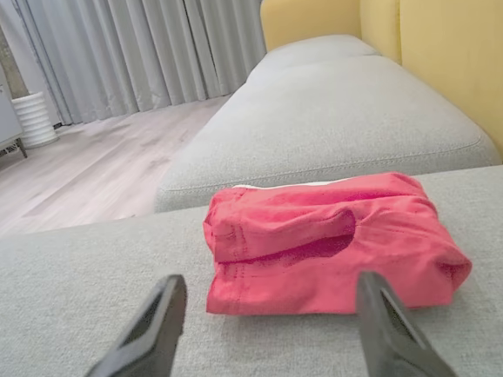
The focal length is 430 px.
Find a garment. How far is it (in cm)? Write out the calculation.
Location: (297, 236)
Edge pixels: (214, 257), (449, 235)
Size in the image = √((449 − 214)² + (257 − 235)²) = 236 px
Real size ≈ 12.9 cm
Depth = focal length × real size / size in the image = 430 × 12.9 / 236 = 23.5 cm
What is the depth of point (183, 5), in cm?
336.6
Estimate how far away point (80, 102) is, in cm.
378.4
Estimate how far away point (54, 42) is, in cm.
356.1
